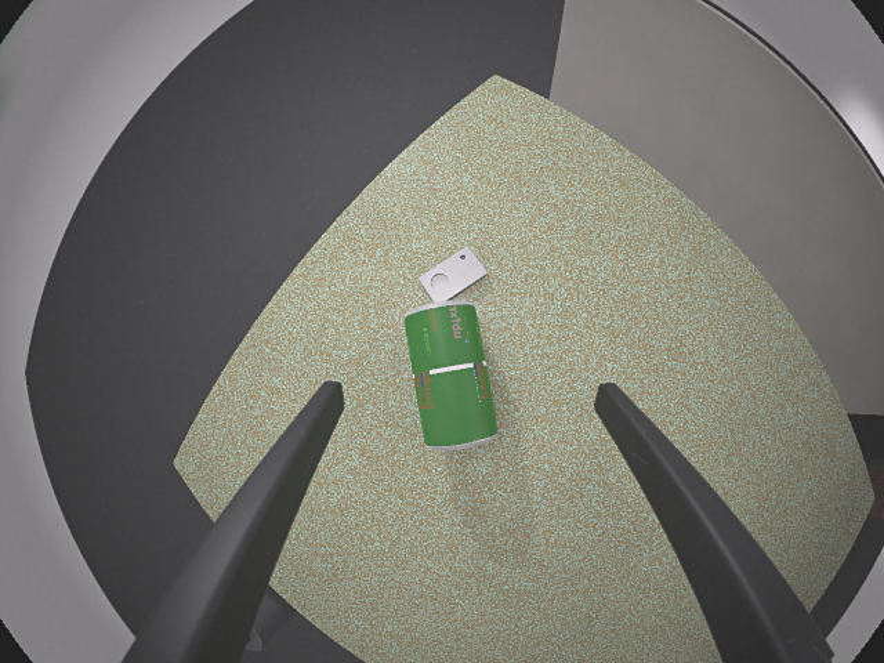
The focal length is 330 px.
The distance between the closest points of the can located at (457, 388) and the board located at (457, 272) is 9 millimeters.
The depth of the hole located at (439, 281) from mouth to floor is 4 millimeters.
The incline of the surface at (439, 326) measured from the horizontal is 3°.
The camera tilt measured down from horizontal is 79°.
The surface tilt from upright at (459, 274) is 90°.
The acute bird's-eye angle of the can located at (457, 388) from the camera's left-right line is 80°.
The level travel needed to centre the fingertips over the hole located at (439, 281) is 109 millimeters.
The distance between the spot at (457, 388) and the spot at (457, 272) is 127 millimeters.
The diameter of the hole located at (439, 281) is 18 millimeters.
